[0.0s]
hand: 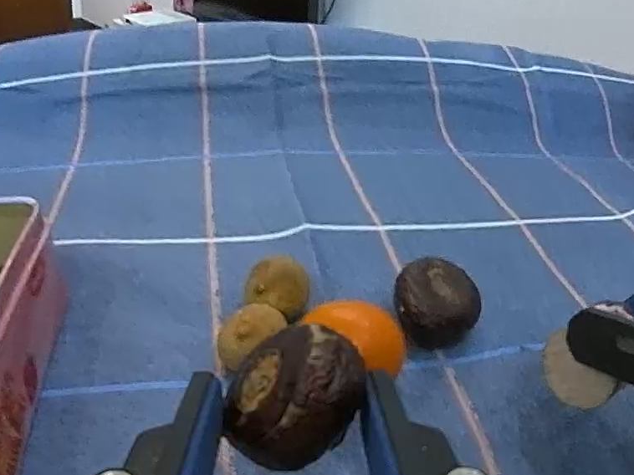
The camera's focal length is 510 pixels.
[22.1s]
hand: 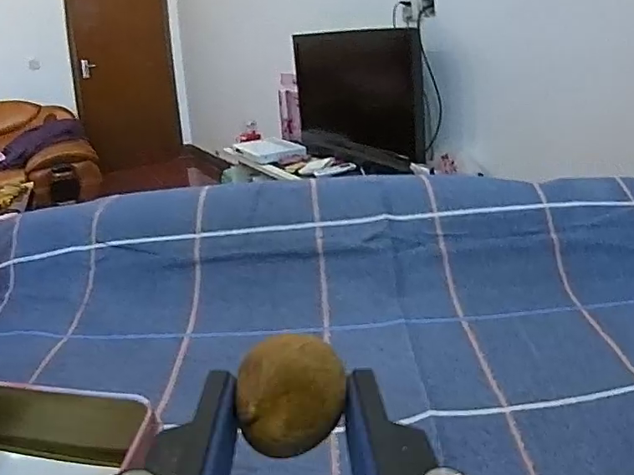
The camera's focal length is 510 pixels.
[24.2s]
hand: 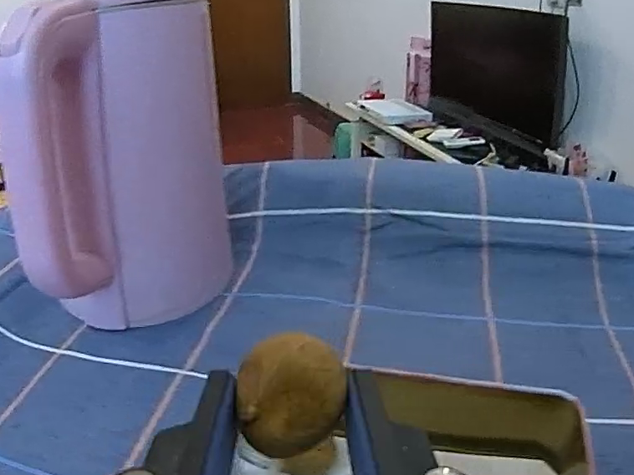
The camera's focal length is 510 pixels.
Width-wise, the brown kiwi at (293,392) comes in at 2.4 cm.
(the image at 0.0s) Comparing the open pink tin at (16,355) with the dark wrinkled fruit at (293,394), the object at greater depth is the open pink tin.
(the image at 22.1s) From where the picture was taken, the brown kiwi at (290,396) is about 10.6 cm away.
